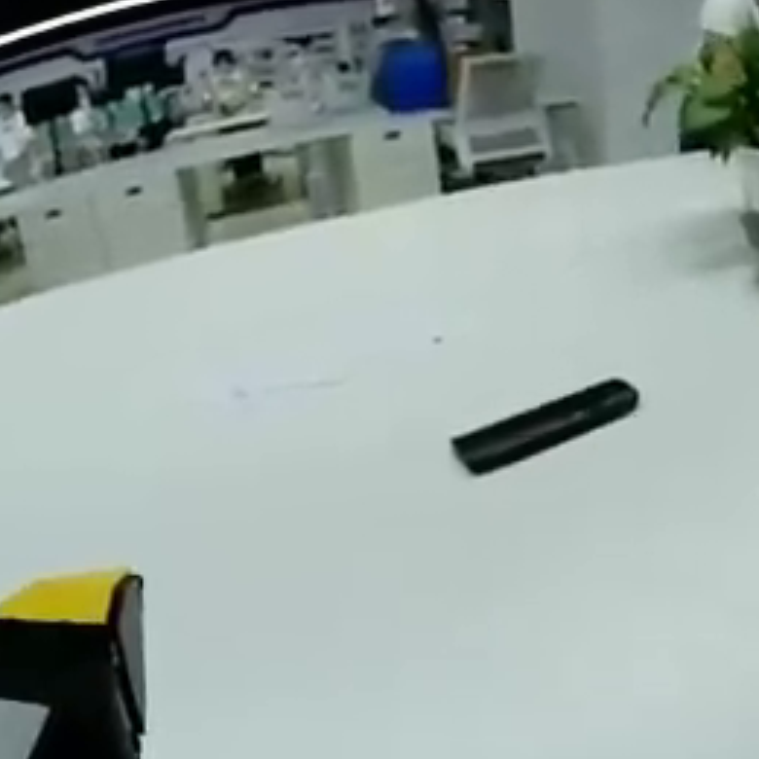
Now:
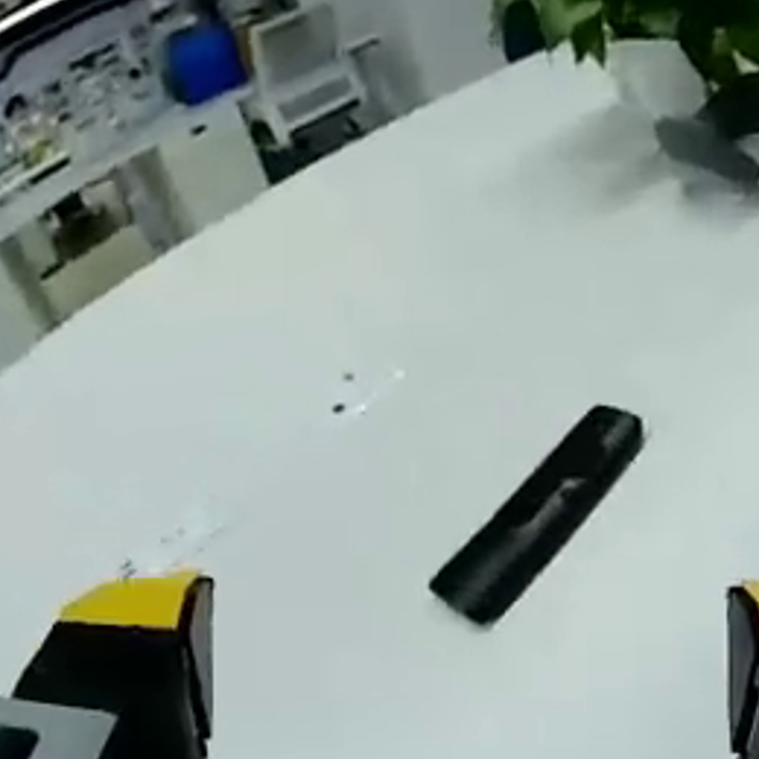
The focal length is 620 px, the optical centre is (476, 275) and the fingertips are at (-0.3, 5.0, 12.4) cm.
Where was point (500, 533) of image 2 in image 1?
[512, 428]
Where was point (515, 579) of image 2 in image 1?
[513, 455]
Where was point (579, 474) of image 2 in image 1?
[584, 410]
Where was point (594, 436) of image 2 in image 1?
[602, 394]
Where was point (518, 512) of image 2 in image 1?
[529, 420]
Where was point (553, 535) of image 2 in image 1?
[547, 439]
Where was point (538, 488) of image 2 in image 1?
[549, 412]
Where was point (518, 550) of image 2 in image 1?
[521, 441]
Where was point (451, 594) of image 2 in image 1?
[462, 449]
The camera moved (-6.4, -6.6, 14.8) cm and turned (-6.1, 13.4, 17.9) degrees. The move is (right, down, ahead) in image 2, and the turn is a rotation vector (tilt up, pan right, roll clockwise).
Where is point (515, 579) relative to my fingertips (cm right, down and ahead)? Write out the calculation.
Same point in image 1: (513, 455)
Lens distortion: too large to triangulate
Depth by eye ≈ 28.2 cm
Right of the camera ≈ 1.9 cm
Down from the camera ≈ 15.1 cm
Offset = (right, down, depth) - fingertips = (1.9, 15.1, 28.2) - (-0.3, 5.0, 12.4) = (2.2, 10.1, 15.8) cm
Between the fingers? no
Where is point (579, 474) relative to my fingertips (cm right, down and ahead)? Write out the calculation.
Same point in image 1: (584, 410)
Lens distortion: small
Without the rotation = (584, 410) rotated by (6.1, -13.4, -17.9) degrees = (464, 325)
Shift in y = 325 - 474 = -149 px
Pixels from centre = 325 - 275 = 50 px
Depth = (focal length * move down - pixels from centre * move ahead) / shift = (620 * (-6.6) - 50 * 14.8) / (-149) = (-4092 - 740) / (-149) = -4832 / (-149) = 32.4 cm
Right of the camera ≈ 5.6 cm
Down from the camera ≈ 10.9 cm
Offset = (right, down, depth) - fingertips = (5.6, 10.9, 32.4) - (-0.3, 5.0, 12.4) = (5.9, 5.9, 20.0) cm
Between the fingers? no
